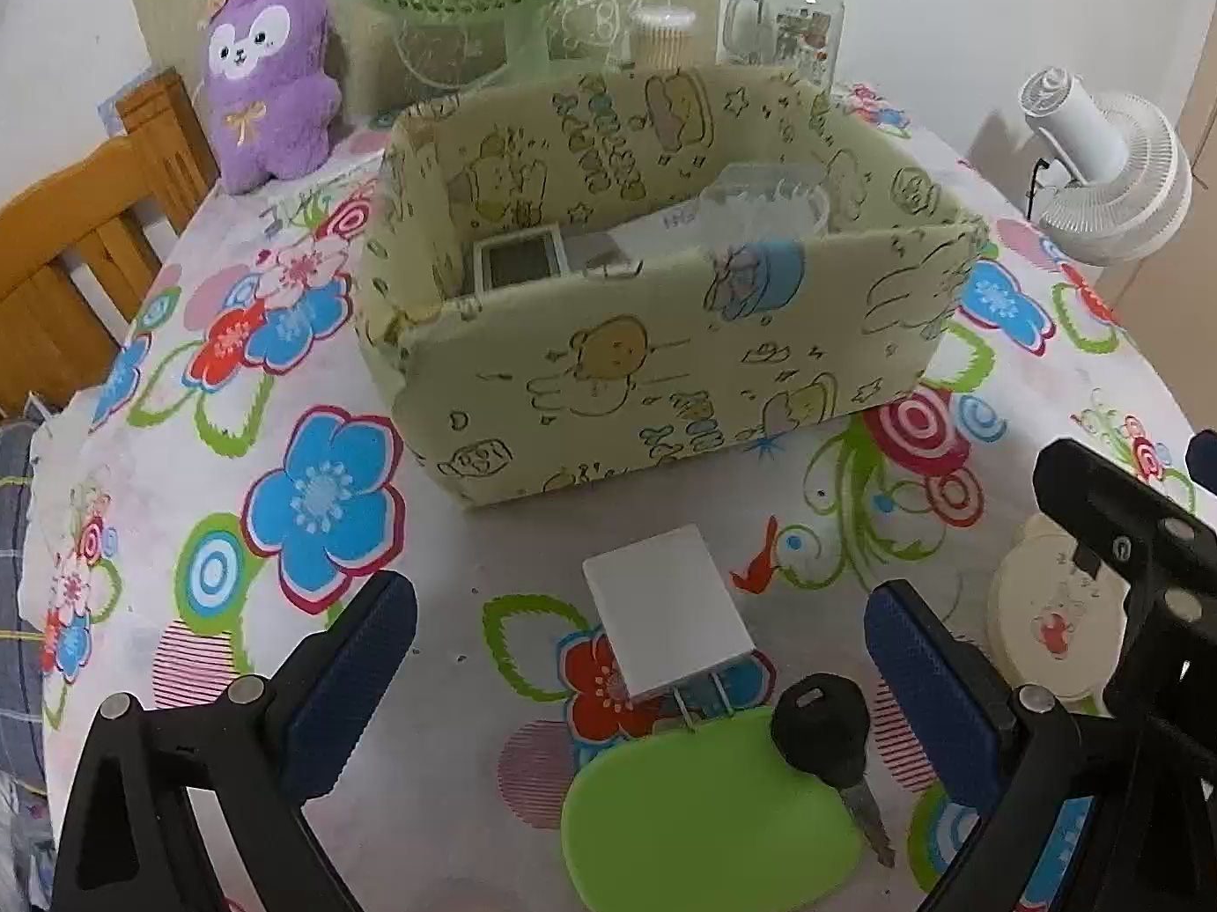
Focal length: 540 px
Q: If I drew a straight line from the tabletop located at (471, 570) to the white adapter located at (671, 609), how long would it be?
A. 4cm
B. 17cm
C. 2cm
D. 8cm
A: D. 8cm
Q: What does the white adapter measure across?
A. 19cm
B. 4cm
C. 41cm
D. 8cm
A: B. 4cm
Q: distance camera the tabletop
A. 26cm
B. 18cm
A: B. 18cm
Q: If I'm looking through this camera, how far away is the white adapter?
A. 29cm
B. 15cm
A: B. 15cm
